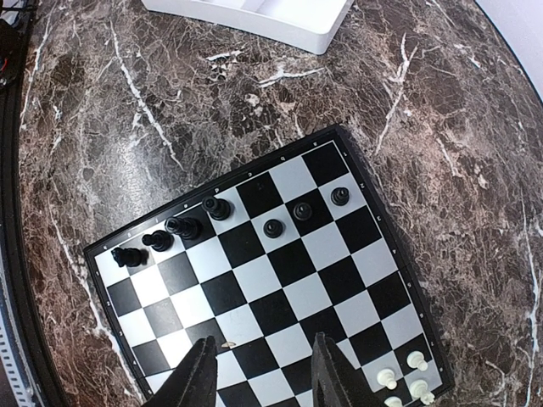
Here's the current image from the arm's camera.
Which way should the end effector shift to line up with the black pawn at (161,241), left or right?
Left
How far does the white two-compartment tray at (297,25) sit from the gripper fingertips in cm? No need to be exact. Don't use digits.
Twenty-eight centimetres
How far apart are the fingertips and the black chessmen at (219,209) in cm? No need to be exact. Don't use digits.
Sixteen centimetres
